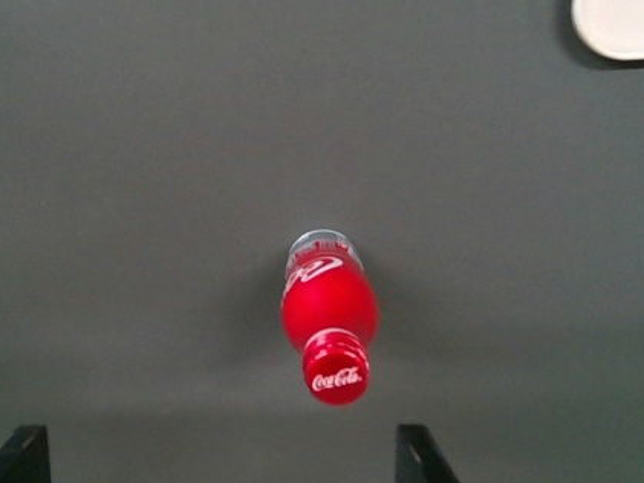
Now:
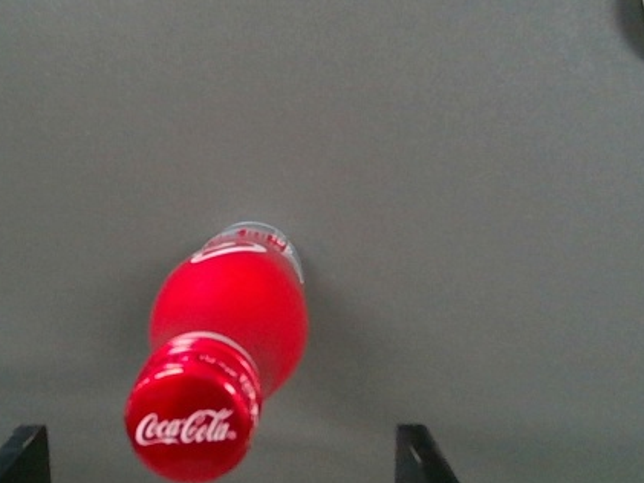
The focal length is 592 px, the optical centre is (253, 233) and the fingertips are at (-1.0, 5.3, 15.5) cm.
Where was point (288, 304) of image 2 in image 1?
[365, 297]
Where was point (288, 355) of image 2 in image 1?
[371, 326]
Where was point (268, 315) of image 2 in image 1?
[356, 307]
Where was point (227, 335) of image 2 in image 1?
[339, 326]
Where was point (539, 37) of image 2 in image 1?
[498, 51]
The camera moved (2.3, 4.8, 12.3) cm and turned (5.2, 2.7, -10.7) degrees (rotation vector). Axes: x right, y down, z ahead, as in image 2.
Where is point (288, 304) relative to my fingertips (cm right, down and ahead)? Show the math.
Same point in image 1: (365, 297)
Lens distortion: small
With the camera's turn undone = (365, 297) rotated by (-5.2, -2.7, 10.7) degrees = (319, 368)
Disparity in y = 368 - 304 = 64 px
Pixels from centre = 368 - 233 = 135 px
Depth = (focal length * move down - pixels from centre * move ahead) / disparity = (592 * 4.8 - 135 * 12.3) / 64 = (2841.6 - 1660.5) / 64 = 1181.1 / 64 = 18.5 cm
Right of the camera = (x - centre x) * depth / focal length = (288 - 253) * 18.5 / 592 = 1.1 cm
Down from the camera = (y - centre y) * depth / focal length = (304 - 233) * 18.5 / 592 = 2.2 cm
From the fingertips = (right, down, depth) - fingertips = (1.1, 2.2, 18.5) - (-1.0, 5.3, 15.5) = (2.1, -3.1, 3.0) cm
Would closing now pinch that exact spot? no
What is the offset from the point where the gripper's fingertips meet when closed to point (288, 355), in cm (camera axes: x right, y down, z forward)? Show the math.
Same point in image 1: (371, 326)
Lens distortion: small
With the camera's turn undone = (371, 326) rotated by (-5.2, -2.7, 10.7) degrees = (320, 399)
Disparity in y = 399 - 355 = 44 px
Pixels from centre = 399 - 233 = 166 px
Depth = (focal length * move down - pixels from centre * move ahead) / disparity = (592 * 4.8 - 166 * 12.3) / 44 = (2841.6 - 2041.8) / 44 = 799.8 / 44 = 18.2 cm
Right of the camera = (x - centre x) * depth / focal length = (288 - 253) * 18.2 / 592 = 1.1 cm
Down from the camera = (y - centre y) * depth / focal length = (355 - 233) * 18.2 / 592 = 3.8 cm
From the fingertips = (right, down, depth) - fingertips = (1.1, 3.8, 18.2) - (-1.0, 5.3, 15.5) = (2.1, -1.5, 2.7) cm
Would closing now pinch that exact spot? no
